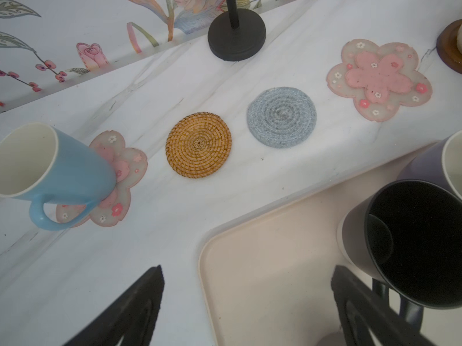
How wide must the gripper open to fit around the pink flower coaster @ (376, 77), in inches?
Best guess: 5.8in.
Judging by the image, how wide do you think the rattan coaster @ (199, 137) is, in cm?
About 10.6cm, judging by the image.
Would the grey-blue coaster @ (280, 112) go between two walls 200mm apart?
Yes
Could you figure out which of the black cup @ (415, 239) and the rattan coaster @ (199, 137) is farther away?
The more distant is the rattan coaster.
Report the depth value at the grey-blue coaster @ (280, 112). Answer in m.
Approximately 0.312m.
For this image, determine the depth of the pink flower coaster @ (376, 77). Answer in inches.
It's roughly 12.5in from the lens.
